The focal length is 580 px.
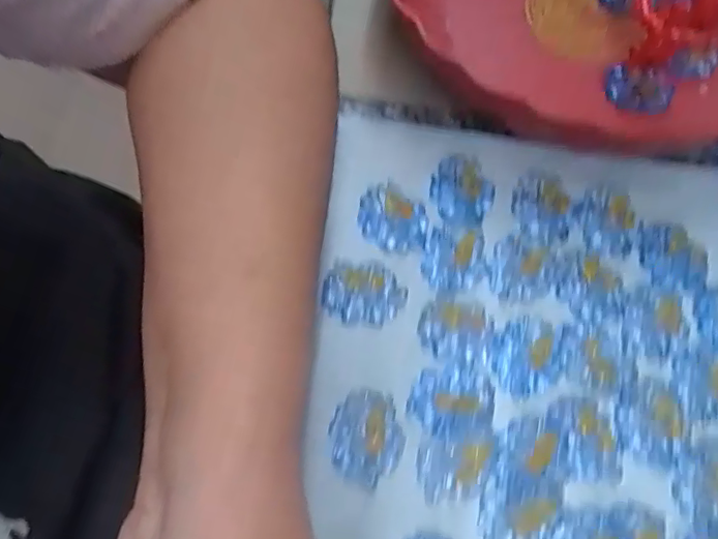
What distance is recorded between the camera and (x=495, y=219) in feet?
0.94

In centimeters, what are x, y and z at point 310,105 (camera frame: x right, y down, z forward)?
(-1.7, -5.9, 21.6)

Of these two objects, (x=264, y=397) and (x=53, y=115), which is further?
(x=53, y=115)

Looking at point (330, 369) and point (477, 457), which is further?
point (330, 369)

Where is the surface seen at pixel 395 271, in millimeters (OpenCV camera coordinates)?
(18, 2, 279)

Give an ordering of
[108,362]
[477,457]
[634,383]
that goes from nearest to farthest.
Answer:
[477,457], [634,383], [108,362]

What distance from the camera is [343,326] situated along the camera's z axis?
0.27 metres

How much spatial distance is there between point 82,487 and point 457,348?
18.4 cm

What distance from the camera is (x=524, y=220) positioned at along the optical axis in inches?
11.38

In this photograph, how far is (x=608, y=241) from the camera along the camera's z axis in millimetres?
281

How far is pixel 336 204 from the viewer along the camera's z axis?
0.29 metres

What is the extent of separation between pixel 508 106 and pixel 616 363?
0.413ft

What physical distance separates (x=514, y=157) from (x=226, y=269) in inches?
7.31

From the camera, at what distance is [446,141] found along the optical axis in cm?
30.1

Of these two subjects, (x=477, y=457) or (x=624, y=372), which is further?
(x=624, y=372)

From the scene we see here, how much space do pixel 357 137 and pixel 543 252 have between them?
0.11m

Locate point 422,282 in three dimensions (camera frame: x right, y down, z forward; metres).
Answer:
(0.031, 0.007, 0.276)

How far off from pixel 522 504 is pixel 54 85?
0.42 meters

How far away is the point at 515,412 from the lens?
248 millimetres

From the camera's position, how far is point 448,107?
311 mm

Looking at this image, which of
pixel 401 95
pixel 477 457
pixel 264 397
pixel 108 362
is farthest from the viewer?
pixel 401 95

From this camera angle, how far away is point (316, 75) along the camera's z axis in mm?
220

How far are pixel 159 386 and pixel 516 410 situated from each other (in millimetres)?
159
